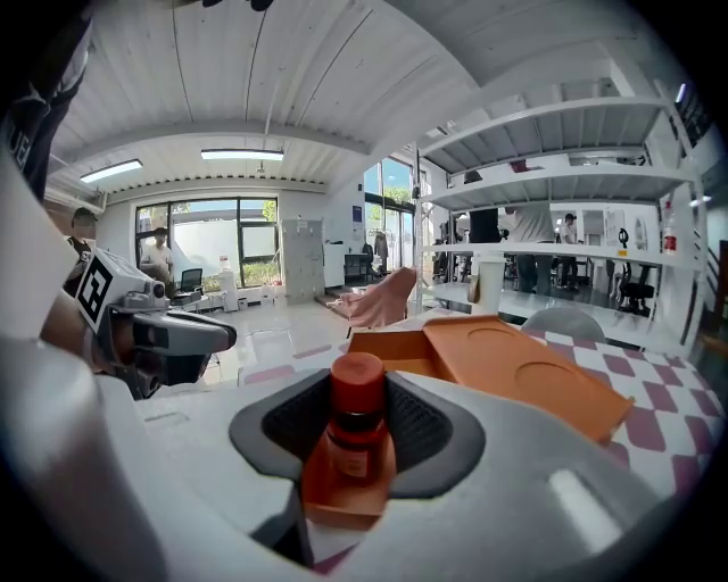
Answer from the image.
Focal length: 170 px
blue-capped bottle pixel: No blue-capped bottle visible.
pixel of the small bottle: x=355, y=413
